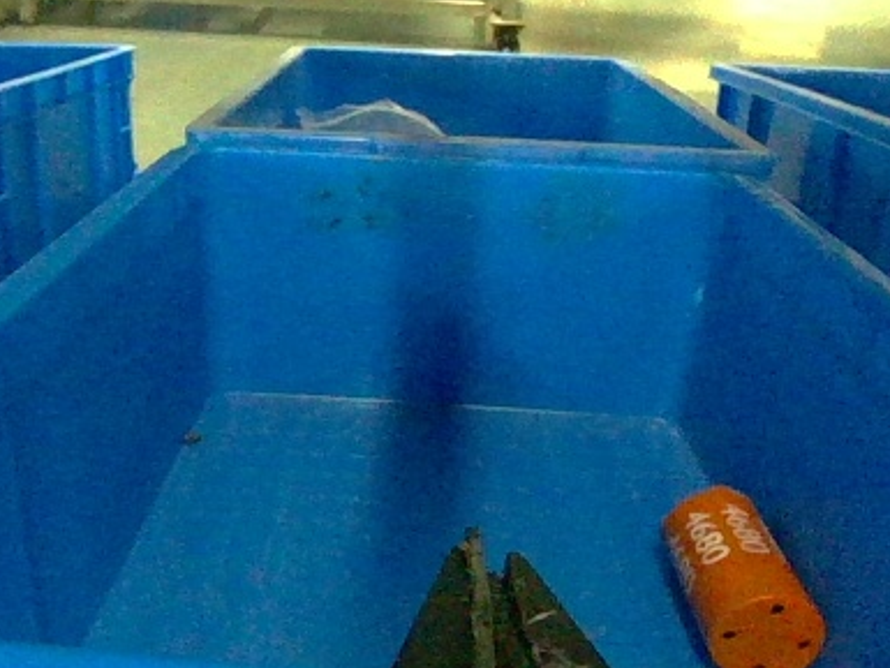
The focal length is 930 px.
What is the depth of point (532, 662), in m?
0.077
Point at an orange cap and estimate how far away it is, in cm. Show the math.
Location: (745, 581)
Endpoints: (693, 611), (790, 562)
Size in pixels = √((790 − 693)² + (611 − 562)²) = 109 px
Physical size ≈ 4.3 cm
Depth = focal length × physical size ÷ size in pixels = 930 × 4.3 ÷ 109 = 36.7 cm
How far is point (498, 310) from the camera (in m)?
0.553
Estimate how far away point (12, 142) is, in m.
0.705
